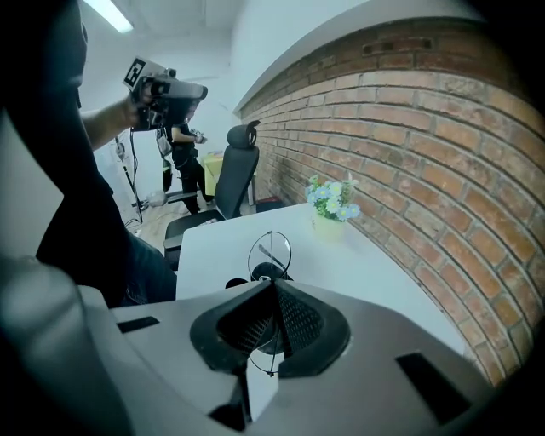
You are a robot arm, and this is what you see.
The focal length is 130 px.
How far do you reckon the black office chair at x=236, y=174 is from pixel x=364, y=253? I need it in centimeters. 74.1 centimeters.
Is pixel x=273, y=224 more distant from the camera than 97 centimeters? No.
